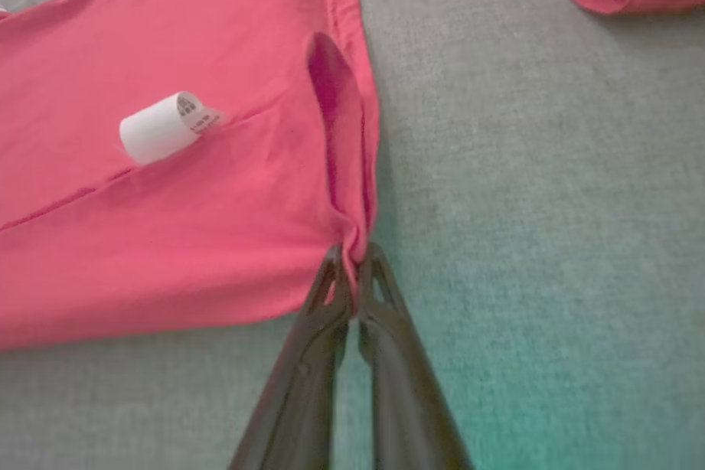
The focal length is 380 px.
[INFO] the small white tag at <159, 130> span: 3.5 centimetres
[INFO] the small white tag at <159, 130> width estimate: 1.9 centimetres
[INFO] the small white tag at <159, 130> camera range: 14.5 centimetres
